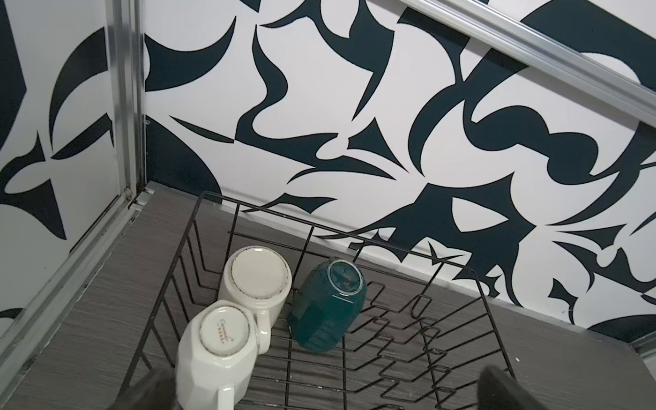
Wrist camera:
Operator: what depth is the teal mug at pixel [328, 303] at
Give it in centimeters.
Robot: The camera is 36.7 centimeters from the teal mug at pixel [328, 303].
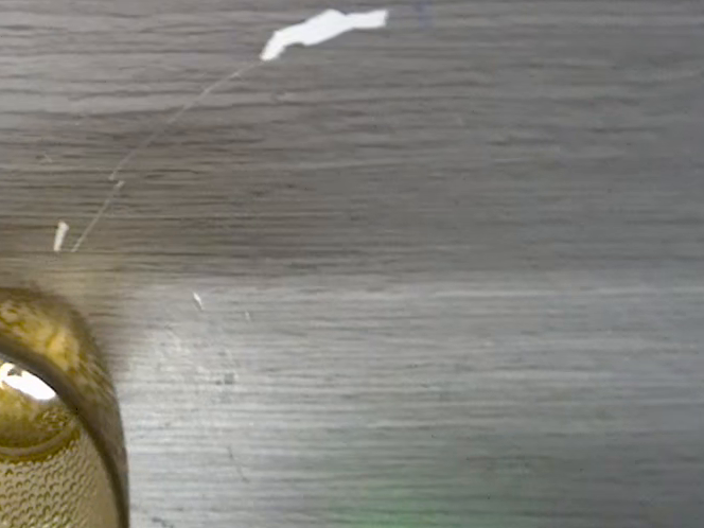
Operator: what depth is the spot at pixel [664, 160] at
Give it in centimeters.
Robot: The camera is 22.0 centimeters from the spot at pixel [664, 160].
